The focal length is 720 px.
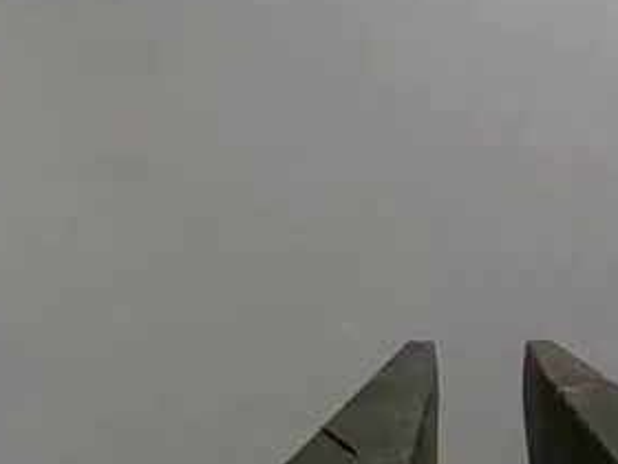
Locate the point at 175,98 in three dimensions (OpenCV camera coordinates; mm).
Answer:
(-48, -49, 281)

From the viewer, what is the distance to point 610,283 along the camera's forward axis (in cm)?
17.2

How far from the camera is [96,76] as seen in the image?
310mm

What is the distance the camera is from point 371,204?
0.714ft

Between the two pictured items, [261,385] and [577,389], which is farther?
[261,385]

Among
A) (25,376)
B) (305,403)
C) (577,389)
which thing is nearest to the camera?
(577,389)

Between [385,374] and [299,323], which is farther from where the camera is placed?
[299,323]

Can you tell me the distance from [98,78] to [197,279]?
117 millimetres

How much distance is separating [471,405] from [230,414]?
0.07 metres

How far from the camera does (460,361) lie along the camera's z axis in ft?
0.60

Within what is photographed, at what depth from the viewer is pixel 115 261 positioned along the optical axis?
0.833ft

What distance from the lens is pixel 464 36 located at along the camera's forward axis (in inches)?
9.16

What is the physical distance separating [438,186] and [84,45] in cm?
18.5

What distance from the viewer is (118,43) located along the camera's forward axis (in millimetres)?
314

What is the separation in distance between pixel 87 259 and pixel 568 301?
16.5 centimetres

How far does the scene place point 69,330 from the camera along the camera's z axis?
0.813 ft

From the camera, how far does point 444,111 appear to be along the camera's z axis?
8.74 inches

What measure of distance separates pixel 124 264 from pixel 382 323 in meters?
0.10

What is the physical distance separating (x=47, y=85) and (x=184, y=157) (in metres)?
0.09

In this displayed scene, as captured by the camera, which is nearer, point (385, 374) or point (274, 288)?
point (385, 374)

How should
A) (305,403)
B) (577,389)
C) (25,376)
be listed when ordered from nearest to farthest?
(577,389) → (305,403) → (25,376)

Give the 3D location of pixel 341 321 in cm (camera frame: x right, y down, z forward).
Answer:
(1.0, 2.6, 20.3)

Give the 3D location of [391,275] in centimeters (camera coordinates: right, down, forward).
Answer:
(2.4, 1.2, 20.3)
